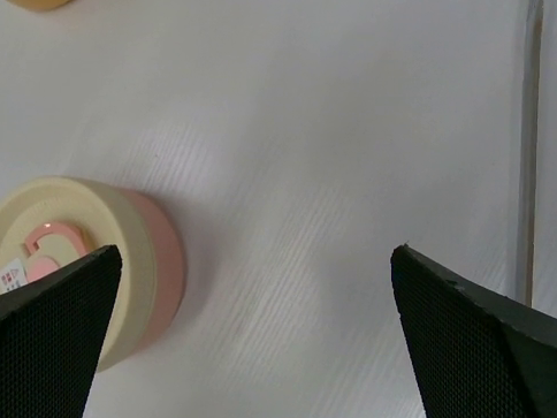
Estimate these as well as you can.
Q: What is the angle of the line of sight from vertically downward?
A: 18 deg
